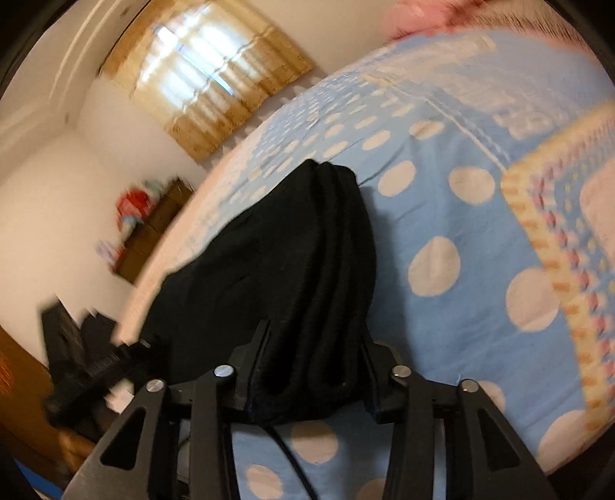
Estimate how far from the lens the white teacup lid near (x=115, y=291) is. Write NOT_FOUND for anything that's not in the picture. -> NOT_FOUND
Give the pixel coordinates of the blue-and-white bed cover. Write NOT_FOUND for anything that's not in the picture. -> (x=461, y=192)
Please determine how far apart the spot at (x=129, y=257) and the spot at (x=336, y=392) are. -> 86.1 inches
